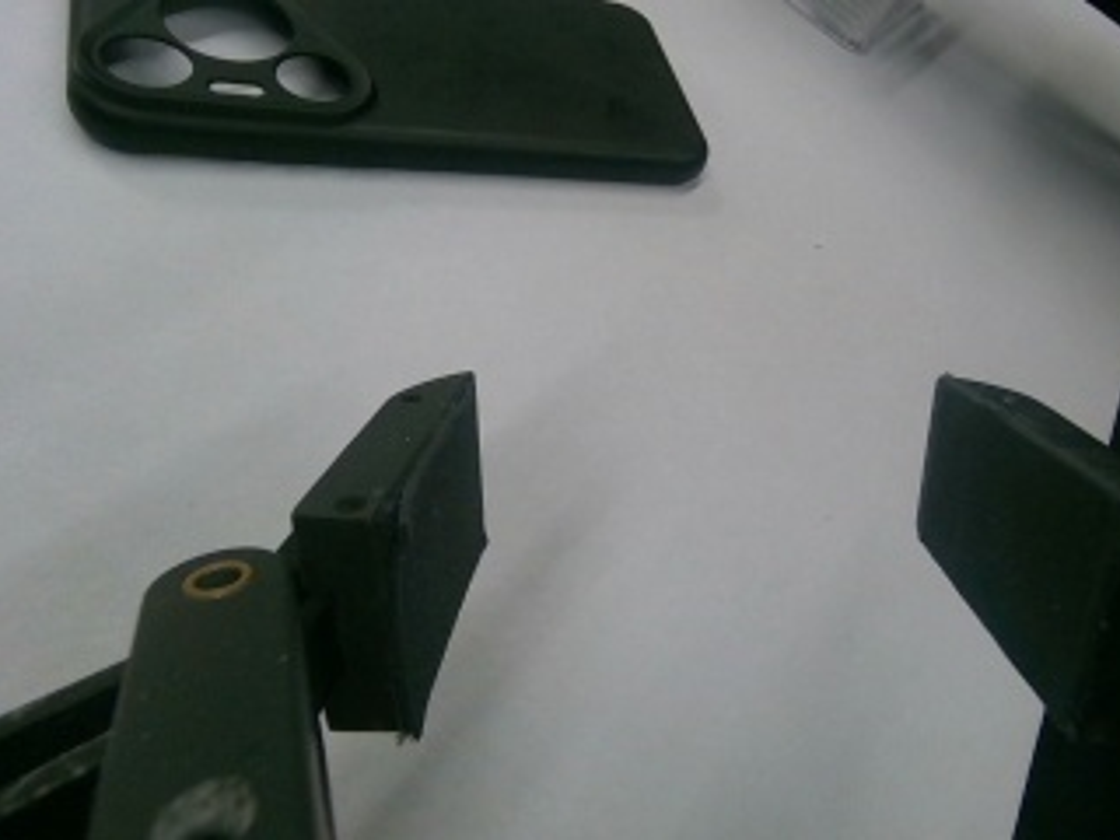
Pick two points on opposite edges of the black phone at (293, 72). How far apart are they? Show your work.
Real size: about 16.3 cm
Edge pixels: (67, 60), (685, 95)
Apparent size = sqrt((685 - 67)^2 + (95 - 60)^2) = 619 px
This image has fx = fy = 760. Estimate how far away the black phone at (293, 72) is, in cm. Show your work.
Distance = focal length * real size / apparent size = 760 * 16.3 / 619 = 20.0 cm
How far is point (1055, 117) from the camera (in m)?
0.36
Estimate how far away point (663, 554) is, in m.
0.17
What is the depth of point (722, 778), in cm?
15.0
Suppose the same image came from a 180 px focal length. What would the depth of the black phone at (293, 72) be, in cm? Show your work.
Distance = focal length * real size / apparent size = 180 * 16.3 / 619 = 4.7 cm
